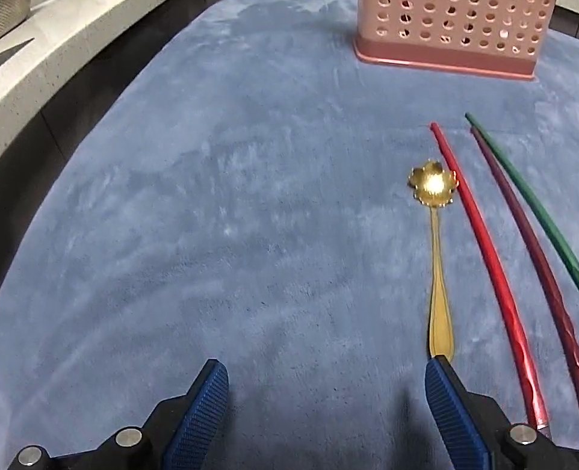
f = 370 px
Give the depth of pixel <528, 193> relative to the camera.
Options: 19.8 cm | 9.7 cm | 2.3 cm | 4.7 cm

19.8 cm

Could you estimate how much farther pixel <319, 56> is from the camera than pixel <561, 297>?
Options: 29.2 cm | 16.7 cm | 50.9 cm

16.7 cm

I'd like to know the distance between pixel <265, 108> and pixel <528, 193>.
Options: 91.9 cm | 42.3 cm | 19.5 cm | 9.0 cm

19.5 cm

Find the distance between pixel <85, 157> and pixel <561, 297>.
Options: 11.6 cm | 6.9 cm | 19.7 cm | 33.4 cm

33.4 cm

